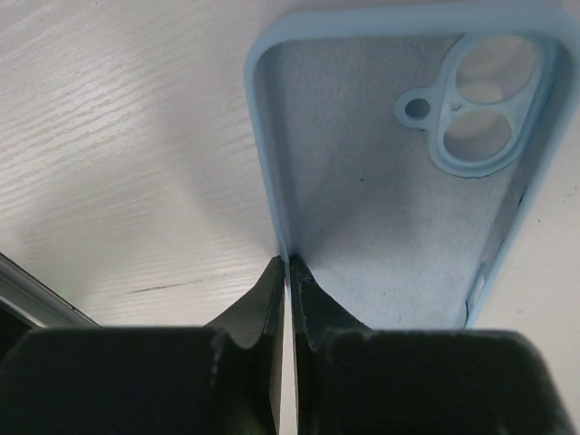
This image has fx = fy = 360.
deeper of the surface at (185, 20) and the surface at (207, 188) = surface at (207, 188)
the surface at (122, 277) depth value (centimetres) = 17.6
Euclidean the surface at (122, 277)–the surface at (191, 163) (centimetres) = 8.9
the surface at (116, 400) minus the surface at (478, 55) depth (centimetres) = -5.5
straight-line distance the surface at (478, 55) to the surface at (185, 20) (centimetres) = 7.2
